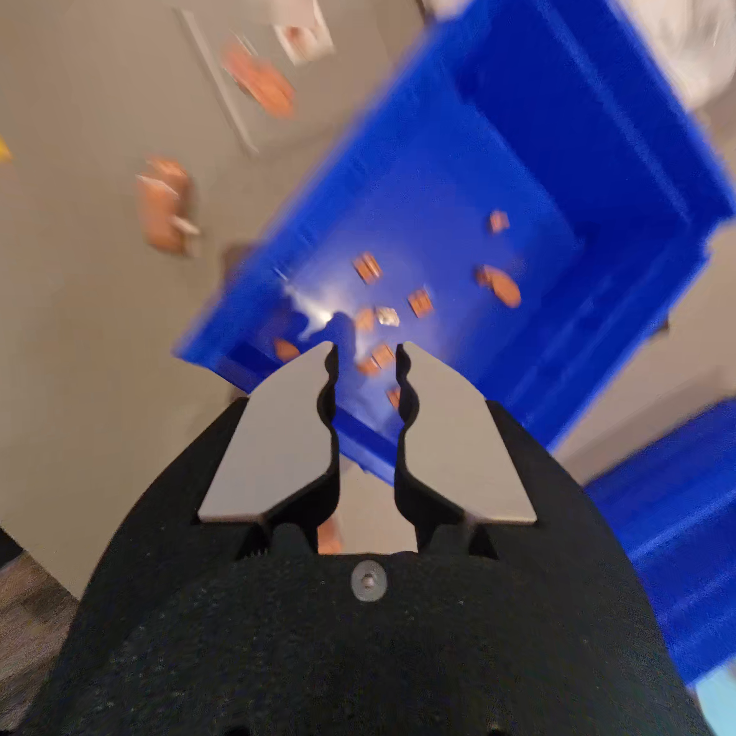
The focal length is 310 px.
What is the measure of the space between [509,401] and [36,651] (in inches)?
69.89

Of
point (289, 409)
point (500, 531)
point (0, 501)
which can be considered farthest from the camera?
point (0, 501)

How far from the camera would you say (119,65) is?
20.2cm

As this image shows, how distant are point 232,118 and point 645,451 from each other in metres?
0.512

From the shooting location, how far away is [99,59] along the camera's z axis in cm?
19.9

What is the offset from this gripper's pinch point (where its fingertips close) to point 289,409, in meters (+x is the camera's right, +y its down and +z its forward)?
(-0.022, 0.022, -0.055)

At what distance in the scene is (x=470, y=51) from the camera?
0.686ft

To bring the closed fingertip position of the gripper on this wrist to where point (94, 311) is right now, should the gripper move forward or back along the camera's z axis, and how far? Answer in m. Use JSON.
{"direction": "forward", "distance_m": 0.081}

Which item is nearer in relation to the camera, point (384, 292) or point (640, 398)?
point (384, 292)

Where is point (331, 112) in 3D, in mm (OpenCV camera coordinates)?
(-27, -191, 230)

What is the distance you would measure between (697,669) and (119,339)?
0.646 metres

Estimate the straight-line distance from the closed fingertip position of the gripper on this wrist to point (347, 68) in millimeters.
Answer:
227

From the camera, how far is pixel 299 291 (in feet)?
0.814

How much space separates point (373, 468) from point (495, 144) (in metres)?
0.282

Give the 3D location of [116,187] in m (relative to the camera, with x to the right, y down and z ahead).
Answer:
(-0.174, -0.125, 0.214)

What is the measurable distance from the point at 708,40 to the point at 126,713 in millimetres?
521

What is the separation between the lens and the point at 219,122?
21.9 cm

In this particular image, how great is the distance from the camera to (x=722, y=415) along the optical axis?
0.347 m

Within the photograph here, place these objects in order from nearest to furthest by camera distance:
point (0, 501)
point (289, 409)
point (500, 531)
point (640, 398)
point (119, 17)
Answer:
point (500, 531)
point (289, 409)
point (119, 17)
point (0, 501)
point (640, 398)

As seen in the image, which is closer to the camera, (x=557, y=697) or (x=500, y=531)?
(x=557, y=697)

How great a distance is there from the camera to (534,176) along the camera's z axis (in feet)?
0.876

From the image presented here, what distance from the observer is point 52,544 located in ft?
0.815

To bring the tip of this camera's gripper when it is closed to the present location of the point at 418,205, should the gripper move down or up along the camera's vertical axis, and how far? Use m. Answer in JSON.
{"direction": "up", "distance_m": 0.124}

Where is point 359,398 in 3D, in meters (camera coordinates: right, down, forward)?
(-0.007, 0.028, 0.276)

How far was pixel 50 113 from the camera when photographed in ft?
0.655

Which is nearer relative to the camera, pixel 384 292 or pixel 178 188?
pixel 178 188

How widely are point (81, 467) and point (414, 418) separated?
29.1 cm
